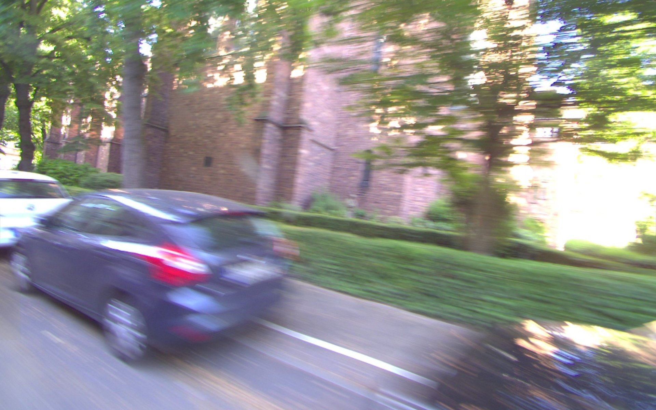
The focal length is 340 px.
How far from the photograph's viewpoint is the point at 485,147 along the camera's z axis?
646 centimetres

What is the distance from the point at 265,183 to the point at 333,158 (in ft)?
19.7

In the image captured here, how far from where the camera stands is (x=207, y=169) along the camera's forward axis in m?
19.3

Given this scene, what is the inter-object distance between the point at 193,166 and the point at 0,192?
15.2m

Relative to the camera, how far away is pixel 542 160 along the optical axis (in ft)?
27.7

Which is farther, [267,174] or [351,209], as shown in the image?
[351,209]

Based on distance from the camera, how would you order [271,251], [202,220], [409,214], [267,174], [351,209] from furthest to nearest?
[409,214]
[351,209]
[267,174]
[271,251]
[202,220]

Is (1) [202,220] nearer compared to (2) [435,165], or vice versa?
(1) [202,220]

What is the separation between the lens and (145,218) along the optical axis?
123 inches

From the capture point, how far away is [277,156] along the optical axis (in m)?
16.4

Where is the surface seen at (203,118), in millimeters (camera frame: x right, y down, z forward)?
(-7349, -5359, 19704)

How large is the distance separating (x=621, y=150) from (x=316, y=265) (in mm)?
5872

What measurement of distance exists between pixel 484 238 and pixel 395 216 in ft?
36.0

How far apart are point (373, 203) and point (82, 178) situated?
1380 centimetres

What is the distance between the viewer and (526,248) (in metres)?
12.6

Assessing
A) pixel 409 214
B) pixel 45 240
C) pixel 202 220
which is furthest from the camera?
pixel 409 214

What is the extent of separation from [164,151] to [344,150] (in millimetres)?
11447

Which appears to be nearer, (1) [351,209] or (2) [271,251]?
(2) [271,251]

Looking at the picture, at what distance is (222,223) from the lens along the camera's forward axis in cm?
355

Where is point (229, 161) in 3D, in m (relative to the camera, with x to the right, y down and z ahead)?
(-5.48, -2.77, 18.39)

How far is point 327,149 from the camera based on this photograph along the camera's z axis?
20.1 metres

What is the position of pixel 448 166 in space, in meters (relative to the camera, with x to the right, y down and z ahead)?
(3.08, -1.18, 8.73)

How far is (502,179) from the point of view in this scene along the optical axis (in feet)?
33.5
